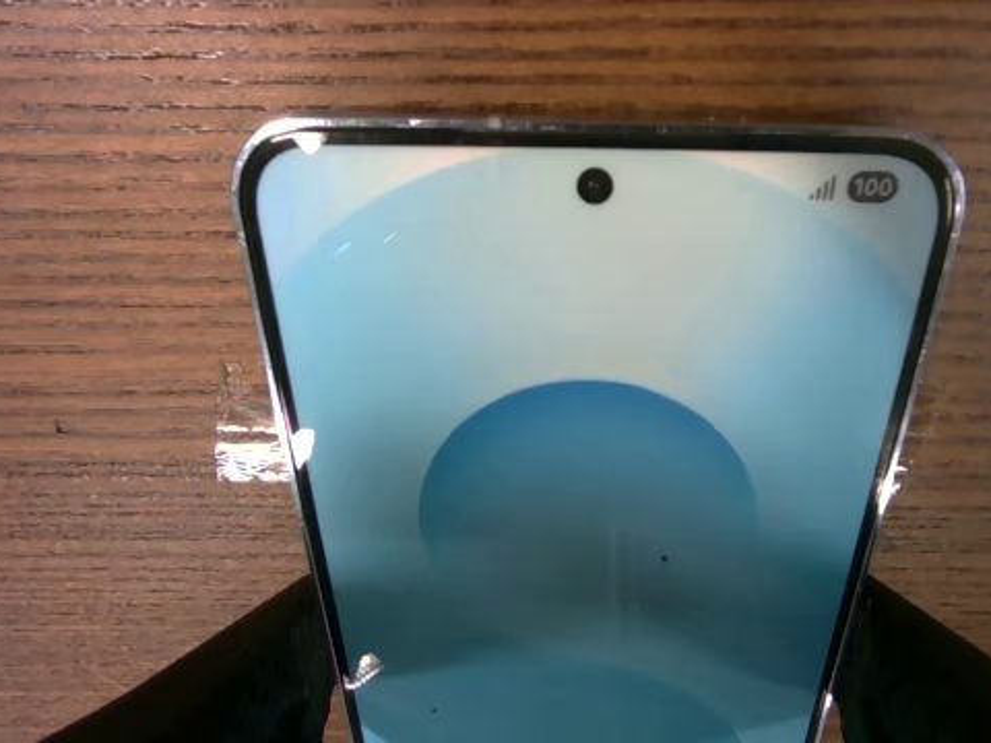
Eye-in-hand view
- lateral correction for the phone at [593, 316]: Right 0.2 centimeters.
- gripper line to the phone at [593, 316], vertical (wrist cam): Up 4.7 centimeters.
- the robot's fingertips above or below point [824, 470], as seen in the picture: Below.
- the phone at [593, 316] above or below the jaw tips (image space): Above.
